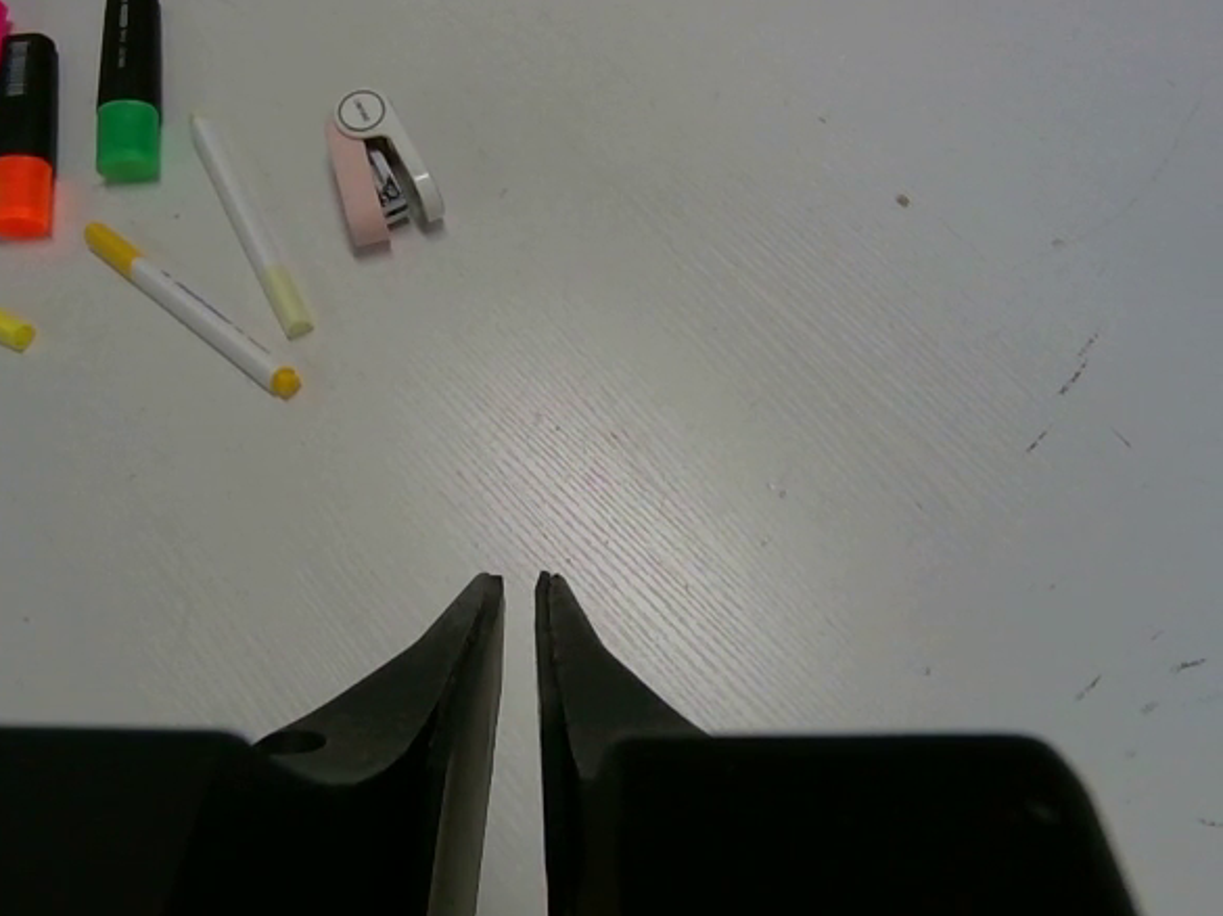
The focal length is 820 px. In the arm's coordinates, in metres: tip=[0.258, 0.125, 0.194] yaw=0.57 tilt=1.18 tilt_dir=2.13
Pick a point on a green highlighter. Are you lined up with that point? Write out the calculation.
Green highlighter: pixel (132, 42)
Where the gripper would land, going straight down: (528, 679)
Gap right in the picture ≈ -0.193 m
Gap up in the picture ≈ 0.289 m
Picture right, in the arm's axes = (cos(yaw), sin(yaw)) = (cos(0.57), sin(0.57)) = (0.842, 0.540)
Picture up, in the arm's axes = (-sin(yaw), cos(yaw)) = (-0.540, 0.842)
Move = gap right * picture right + gap up * picture up = -0.193 * (0.842, 0.540) + 0.289 * (-0.540, 0.842) = (-0.319, 0.139) m
Target = tip + move = (0.258, 0.125) + (-0.319, 0.139) = (-0.061, 0.264) m
Length of the move = sqrt((-0.319)^2 + 0.139^2) = 0.348 m
Lined up (within 0.02 m)? 0.348 >= 0.02, so no
